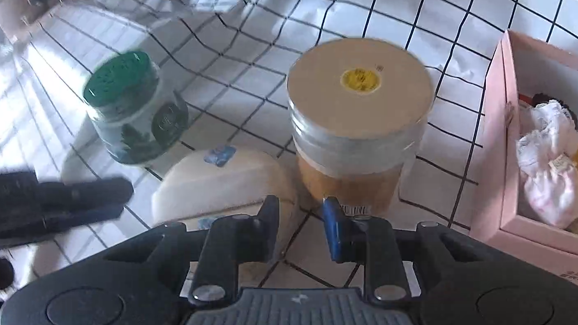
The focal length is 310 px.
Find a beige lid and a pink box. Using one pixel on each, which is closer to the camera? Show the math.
Beige lid: pixel (356, 88), depth: about 14.5 cm
Pink box: pixel (527, 65), depth: about 23.7 cm
Depths: 14.5 < 23.7
Closer to the camera: beige lid
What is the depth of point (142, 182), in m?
0.236
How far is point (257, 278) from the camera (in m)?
0.184
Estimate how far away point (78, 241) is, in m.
0.201
